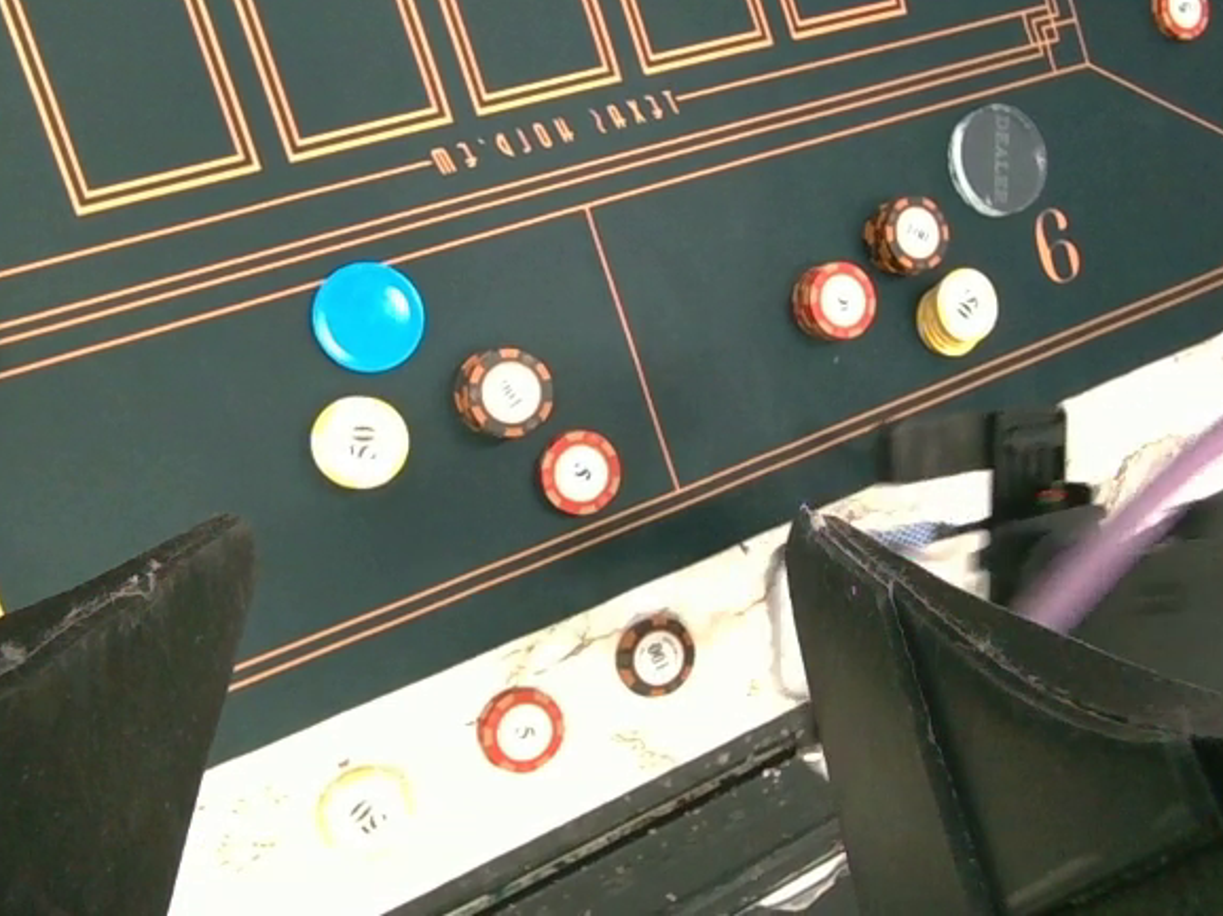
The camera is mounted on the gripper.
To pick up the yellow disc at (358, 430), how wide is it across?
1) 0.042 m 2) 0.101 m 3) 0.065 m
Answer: 1) 0.042 m
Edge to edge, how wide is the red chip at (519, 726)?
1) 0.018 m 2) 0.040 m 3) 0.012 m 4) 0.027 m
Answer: 2) 0.040 m
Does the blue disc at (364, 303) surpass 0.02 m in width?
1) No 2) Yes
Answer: 2) Yes
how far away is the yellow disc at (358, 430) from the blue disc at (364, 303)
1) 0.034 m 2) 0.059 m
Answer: 2) 0.059 m
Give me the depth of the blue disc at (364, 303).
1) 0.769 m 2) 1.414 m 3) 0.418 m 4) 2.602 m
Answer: 3) 0.418 m
